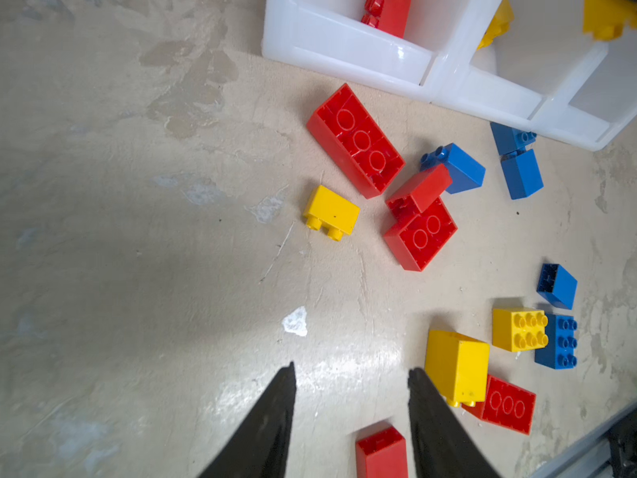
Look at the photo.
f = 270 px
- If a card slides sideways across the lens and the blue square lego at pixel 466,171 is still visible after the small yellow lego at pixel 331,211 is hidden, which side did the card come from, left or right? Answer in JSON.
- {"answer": "left"}
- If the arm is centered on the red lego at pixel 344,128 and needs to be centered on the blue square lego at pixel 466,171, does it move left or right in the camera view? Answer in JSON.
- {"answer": "right"}
